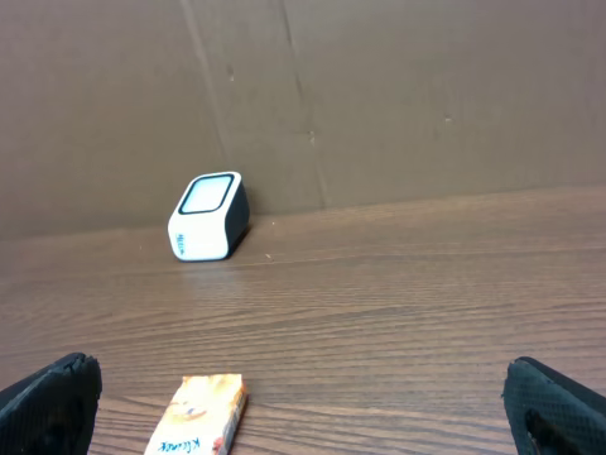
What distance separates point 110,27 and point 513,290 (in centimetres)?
65.7

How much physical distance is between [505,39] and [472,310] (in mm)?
347

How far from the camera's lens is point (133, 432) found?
0.332 m

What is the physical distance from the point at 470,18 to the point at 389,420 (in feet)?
1.545

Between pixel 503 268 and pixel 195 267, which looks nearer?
pixel 503 268

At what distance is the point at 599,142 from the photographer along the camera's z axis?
1.726 feet

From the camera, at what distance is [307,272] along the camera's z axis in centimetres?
50.0

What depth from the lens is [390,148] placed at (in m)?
0.599

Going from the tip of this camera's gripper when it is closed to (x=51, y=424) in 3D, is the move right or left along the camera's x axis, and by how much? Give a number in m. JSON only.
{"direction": "left", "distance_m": 0.050}

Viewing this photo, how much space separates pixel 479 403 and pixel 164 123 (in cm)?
60.0

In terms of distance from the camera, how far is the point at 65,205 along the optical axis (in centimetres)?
82.0

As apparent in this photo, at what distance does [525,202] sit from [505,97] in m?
0.141

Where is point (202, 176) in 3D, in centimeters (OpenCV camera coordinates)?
(-15.6, -8.0, 64.2)

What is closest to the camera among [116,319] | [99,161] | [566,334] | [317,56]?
[566,334]

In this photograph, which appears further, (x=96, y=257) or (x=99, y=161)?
(x=99, y=161)

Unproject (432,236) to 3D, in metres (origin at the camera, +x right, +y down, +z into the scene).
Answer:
(0.164, 0.012, 0.513)

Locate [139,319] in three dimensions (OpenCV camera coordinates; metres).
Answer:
(-0.192, 0.108, 0.485)

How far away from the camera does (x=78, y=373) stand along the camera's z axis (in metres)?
0.086

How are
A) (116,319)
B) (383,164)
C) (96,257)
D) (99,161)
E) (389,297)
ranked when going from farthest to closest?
1. (99,161)
2. (96,257)
3. (383,164)
4. (116,319)
5. (389,297)

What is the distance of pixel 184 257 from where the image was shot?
0.586 m

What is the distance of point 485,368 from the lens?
0.315 meters

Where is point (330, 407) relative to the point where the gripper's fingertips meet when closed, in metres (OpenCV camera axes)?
(0.019, 0.103, 0.218)

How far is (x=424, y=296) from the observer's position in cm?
40.9

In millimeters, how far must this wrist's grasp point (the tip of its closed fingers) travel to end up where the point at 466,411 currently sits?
241

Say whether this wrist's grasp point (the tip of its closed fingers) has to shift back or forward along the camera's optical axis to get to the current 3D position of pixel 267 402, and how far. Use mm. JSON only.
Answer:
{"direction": "forward", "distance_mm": 237}

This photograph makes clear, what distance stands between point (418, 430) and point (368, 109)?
43.1cm

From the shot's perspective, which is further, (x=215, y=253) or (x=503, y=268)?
(x=215, y=253)
